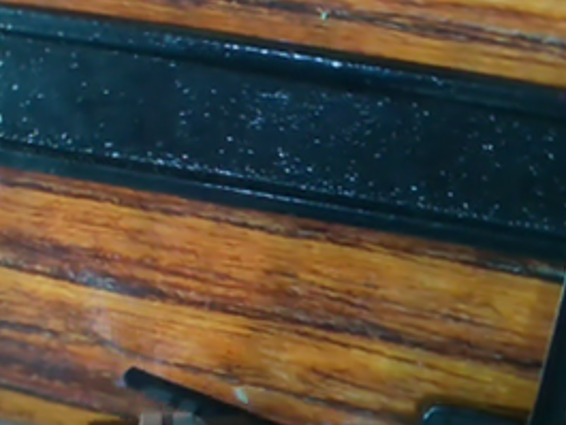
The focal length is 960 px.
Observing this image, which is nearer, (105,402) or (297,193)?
(297,193)

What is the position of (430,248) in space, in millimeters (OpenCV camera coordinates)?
(41, 10, 278)

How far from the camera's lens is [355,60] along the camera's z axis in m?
0.260

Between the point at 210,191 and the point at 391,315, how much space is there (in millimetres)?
65

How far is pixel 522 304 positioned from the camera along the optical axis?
0.280 metres

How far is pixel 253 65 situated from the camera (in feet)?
0.849

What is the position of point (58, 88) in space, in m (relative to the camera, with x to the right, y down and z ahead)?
(-0.062, -0.034, 0.260)

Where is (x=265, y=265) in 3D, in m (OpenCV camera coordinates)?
(-0.005, 0.015, 0.279)

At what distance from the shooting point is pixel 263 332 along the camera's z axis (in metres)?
0.282

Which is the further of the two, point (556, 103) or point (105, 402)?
point (105, 402)

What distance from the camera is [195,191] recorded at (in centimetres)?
26.0

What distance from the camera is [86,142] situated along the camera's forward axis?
26.1cm

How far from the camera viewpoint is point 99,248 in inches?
10.92

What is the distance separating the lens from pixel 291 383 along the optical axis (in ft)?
0.930

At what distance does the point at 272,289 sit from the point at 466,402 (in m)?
0.063

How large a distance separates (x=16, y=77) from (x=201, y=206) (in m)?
0.064

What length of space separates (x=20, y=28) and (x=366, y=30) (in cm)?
9.6

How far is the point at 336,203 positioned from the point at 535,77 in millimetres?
65

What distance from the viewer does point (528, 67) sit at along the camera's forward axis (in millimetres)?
271

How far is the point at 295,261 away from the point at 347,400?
0.141ft
